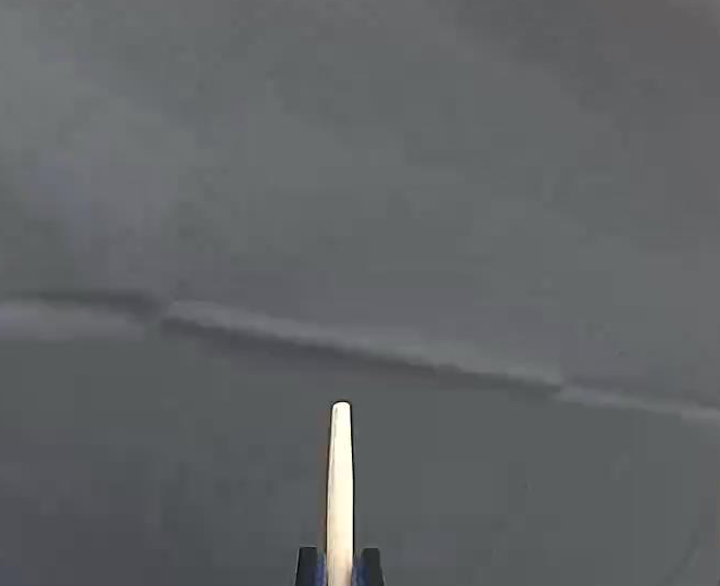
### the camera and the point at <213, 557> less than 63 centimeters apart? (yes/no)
yes

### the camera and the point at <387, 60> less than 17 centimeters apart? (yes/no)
no

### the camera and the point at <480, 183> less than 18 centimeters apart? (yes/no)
no

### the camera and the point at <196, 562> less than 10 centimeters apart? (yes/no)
no

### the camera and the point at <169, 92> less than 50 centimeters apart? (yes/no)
yes

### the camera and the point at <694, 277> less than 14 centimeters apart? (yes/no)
no

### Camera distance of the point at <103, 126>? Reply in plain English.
Around 23.2 centimeters.

